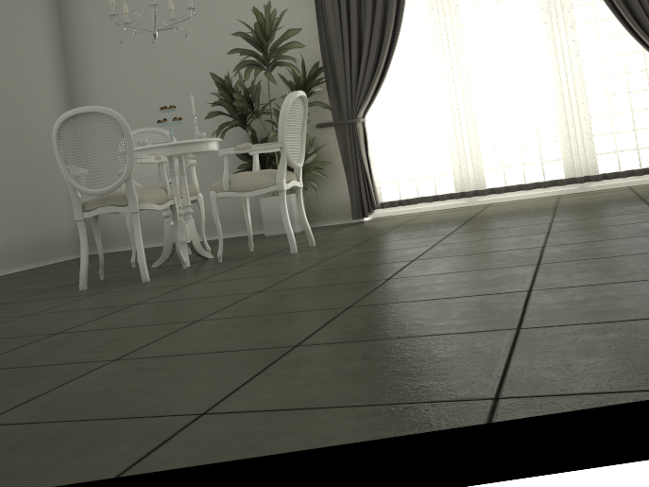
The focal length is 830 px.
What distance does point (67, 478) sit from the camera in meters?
1.52

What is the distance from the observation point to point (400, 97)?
25.1 feet

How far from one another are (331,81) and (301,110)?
210 cm

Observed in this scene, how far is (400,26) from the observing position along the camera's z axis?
737cm

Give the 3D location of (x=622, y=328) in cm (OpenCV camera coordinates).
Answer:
(71, 20, 206)

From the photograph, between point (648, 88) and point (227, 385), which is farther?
point (648, 88)

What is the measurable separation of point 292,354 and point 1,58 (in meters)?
6.46

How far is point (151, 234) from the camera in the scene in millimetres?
8584

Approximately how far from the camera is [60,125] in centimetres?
479

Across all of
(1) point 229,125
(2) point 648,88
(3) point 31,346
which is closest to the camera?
(3) point 31,346

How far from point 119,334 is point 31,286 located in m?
3.01

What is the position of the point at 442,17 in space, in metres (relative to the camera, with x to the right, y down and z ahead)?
(1.07, -2.04, 7.40)

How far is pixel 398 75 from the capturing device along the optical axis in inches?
300

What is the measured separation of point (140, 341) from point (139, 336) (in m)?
0.13

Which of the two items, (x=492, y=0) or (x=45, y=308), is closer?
(x=45, y=308)

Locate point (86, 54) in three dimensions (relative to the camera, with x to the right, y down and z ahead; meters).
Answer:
(-2.51, -1.98, 8.57)

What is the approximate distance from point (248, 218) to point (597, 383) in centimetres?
453

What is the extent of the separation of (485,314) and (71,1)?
7.38 m

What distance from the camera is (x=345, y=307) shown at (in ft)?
9.70

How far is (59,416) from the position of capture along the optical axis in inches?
77.6

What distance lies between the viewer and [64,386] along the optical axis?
230 cm

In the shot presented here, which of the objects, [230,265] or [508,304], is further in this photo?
[230,265]

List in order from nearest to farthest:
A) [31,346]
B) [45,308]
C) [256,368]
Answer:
[256,368] < [31,346] < [45,308]
